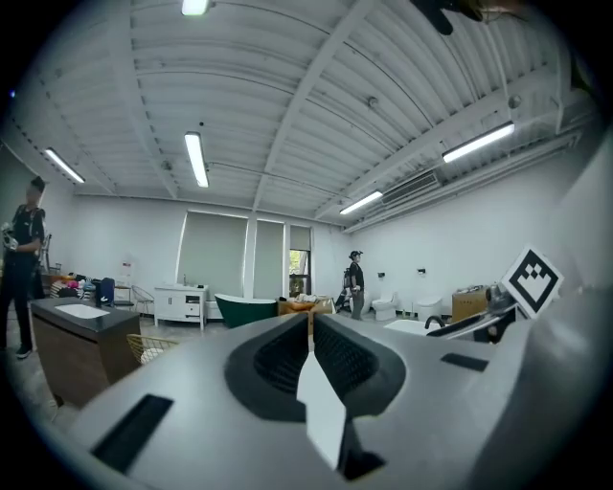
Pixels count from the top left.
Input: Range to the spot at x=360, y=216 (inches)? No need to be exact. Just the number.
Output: 160
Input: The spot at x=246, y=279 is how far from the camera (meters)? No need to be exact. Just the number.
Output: 3.09
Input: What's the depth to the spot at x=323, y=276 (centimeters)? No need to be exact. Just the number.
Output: 400
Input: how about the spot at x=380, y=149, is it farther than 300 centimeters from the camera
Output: no
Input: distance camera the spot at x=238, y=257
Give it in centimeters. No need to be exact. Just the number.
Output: 313
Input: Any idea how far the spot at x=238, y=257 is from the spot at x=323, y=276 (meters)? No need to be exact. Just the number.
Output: 2.29
